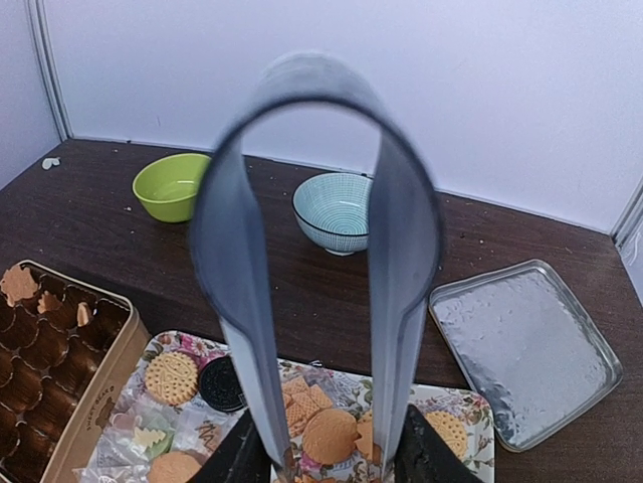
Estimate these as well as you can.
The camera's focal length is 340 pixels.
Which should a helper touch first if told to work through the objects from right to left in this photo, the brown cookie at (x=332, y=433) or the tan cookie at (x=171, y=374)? the brown cookie
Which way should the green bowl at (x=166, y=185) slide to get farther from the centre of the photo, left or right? left
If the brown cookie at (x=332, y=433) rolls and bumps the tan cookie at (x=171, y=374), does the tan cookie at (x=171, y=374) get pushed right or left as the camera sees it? left
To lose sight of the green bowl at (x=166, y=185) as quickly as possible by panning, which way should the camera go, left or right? right
